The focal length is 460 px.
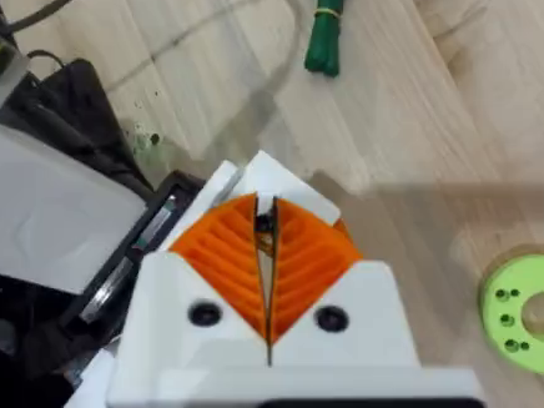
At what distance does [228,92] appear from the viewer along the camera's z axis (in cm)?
42.1

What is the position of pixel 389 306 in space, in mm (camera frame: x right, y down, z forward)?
(31, 27, 121)

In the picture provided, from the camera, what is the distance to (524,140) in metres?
0.37

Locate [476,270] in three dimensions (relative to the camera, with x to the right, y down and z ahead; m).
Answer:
(0.166, 0.054, 0.378)

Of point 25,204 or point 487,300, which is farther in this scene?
point 487,300

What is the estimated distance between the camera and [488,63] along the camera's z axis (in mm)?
371

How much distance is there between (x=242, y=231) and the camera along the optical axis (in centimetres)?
15.7

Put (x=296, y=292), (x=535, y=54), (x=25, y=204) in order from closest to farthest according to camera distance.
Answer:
(x=296, y=292) → (x=25, y=204) → (x=535, y=54)

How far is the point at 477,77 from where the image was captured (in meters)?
0.37

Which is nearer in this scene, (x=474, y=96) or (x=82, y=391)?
(x=82, y=391)

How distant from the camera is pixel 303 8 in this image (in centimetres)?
40.3

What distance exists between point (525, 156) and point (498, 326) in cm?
13.5

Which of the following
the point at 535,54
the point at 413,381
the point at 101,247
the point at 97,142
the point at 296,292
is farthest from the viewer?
the point at 97,142

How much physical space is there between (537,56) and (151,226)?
0.33m

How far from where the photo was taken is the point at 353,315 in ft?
0.39

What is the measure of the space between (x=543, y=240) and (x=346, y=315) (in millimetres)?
315

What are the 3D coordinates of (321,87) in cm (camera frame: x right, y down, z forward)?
(4.3, -10.2, 40.1)

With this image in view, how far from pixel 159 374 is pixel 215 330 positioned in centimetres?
1.7

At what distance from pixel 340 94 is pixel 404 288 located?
17.6cm

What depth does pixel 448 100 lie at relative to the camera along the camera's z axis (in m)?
0.38

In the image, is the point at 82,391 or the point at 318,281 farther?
the point at 82,391

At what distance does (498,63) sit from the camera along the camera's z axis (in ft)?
1.21

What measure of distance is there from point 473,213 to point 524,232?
0.04 m
